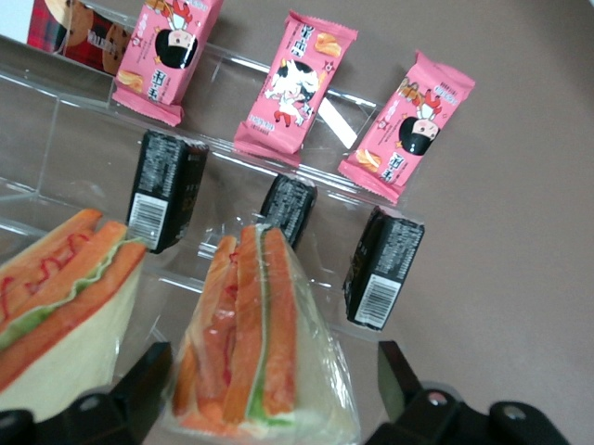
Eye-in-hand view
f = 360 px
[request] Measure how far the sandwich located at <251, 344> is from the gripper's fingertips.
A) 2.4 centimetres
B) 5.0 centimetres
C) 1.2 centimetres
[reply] A
